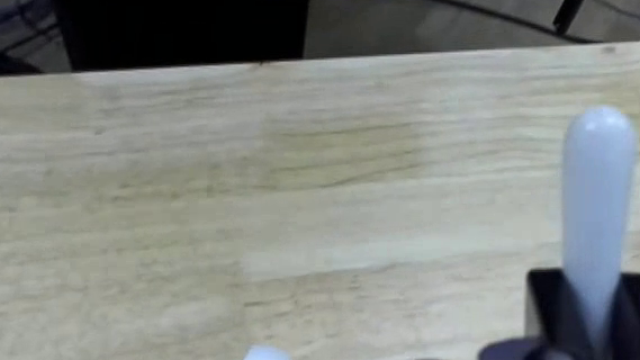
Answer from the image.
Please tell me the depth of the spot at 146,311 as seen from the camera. About 16.8 inches from the camera.
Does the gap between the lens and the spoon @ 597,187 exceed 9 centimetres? Yes
